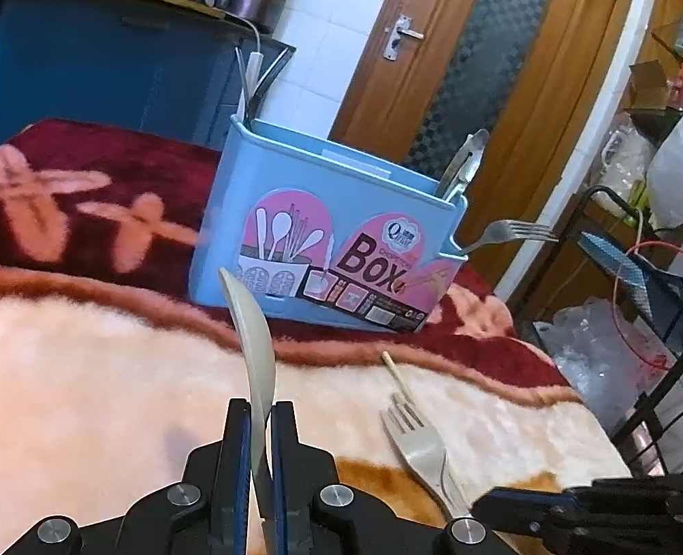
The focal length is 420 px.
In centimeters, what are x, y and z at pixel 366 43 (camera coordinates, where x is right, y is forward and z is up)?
(12.6, 140.9, 87.3)

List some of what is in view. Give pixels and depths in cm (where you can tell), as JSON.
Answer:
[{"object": "light blue utensil box", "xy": [328, 218], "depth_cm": 24.1}, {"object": "black wire rack", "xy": [634, 259]}, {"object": "wooden door", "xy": [485, 41], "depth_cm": 129.5}, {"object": "pale fork", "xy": [417, 450], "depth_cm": 20.9}, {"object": "pale plastic spoon", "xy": [257, 341]}]

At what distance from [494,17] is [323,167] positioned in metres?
1.478

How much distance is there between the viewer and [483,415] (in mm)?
275

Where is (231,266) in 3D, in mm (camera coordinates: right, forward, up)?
(-64, 242, 7)

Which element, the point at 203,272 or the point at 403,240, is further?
the point at 403,240

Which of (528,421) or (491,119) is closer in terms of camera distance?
(528,421)

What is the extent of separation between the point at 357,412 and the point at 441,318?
21.2 cm

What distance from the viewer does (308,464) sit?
8.8 cm

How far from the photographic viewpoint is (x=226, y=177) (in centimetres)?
23.2

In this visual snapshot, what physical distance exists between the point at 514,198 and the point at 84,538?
5.465 feet

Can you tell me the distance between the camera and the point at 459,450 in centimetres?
23.4

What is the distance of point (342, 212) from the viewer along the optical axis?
242 mm

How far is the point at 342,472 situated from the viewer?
0.603 ft

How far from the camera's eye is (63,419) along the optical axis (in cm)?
13.5

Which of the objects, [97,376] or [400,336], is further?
[400,336]

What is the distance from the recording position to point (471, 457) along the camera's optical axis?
0.766ft

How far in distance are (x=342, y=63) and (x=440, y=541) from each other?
165.7cm
